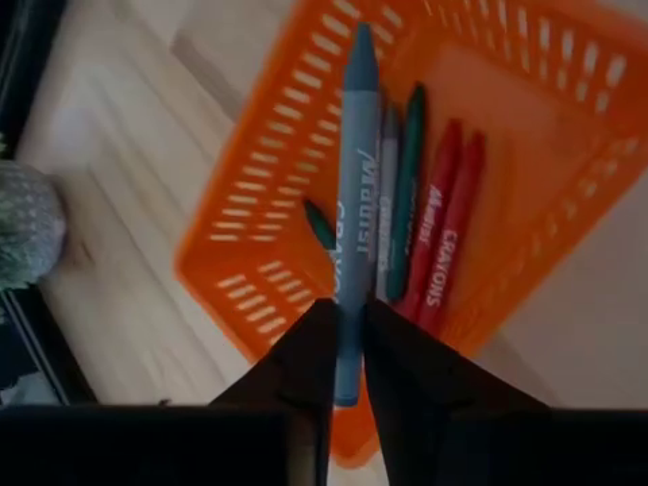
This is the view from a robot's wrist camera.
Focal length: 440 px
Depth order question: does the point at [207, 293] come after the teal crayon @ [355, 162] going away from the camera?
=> Yes.
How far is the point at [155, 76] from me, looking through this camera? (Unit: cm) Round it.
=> Around 27 centimeters.
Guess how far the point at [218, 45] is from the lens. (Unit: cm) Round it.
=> Around 24 centimeters.
